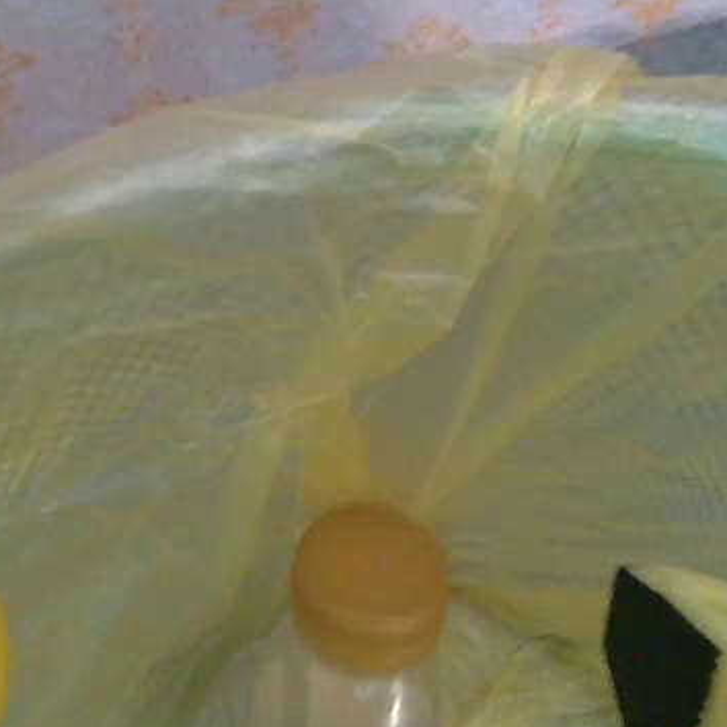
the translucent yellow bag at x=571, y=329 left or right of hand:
Right
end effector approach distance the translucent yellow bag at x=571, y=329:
4.6 cm
